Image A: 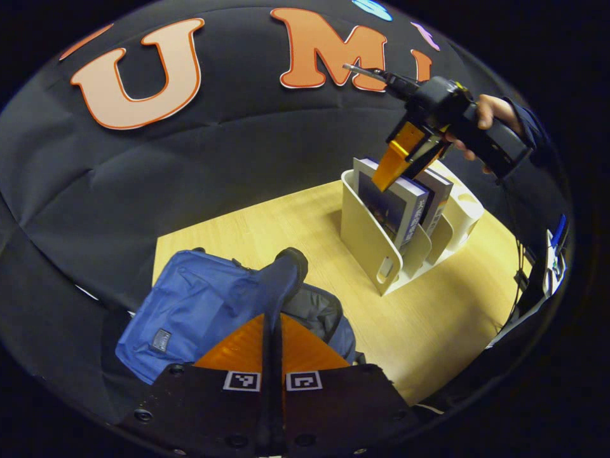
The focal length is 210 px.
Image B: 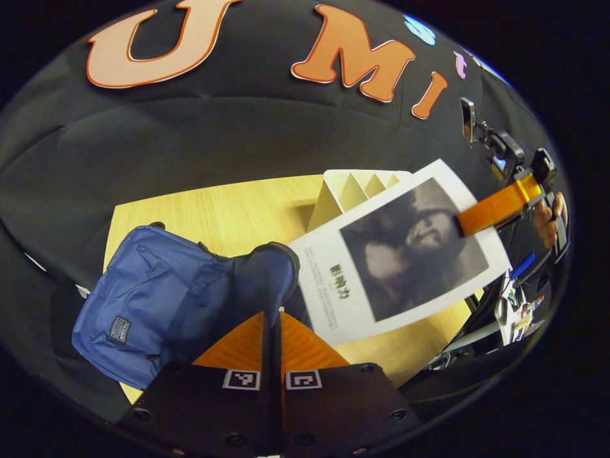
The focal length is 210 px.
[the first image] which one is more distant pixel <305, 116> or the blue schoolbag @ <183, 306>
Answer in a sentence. Of pixel <305, 116> and the blue schoolbag @ <183, 306>, the more distant from the viewpoint is pixel <305, 116>.
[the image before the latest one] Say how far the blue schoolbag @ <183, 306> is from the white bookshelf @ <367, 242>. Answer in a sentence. The distance from the blue schoolbag @ <183, 306> to the white bookshelf @ <367, 242> is 39.7 cm.
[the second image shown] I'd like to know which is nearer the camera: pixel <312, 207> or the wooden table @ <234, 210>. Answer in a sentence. Weighing pixel <312, 207> against the wooden table @ <234, 210> for camera distance, the nearer is the wooden table @ <234, 210>.
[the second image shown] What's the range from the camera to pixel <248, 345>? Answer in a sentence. The camera is separated from pixel <248, 345> by 8.9 cm.
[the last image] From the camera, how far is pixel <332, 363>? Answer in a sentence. The depth at pixel <332, 363> is 7.7 cm.
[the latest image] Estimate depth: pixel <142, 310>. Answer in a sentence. The depth of pixel <142, 310> is 22.4 cm.
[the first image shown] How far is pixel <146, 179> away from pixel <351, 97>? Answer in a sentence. As the crow flies, pixel <146, 179> to pixel <351, 97> is 64.7 cm.
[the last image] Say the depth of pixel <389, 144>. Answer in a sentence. The camera is separated from pixel <389, 144> by 76.6 cm.
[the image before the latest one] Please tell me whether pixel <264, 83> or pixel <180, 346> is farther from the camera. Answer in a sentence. When pixel <264, 83> and pixel <180, 346> are compared by camera distance, the farther is pixel <264, 83>.
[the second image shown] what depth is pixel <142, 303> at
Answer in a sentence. Pixel <142, 303> lies at roughly 23.1 cm from the camera.
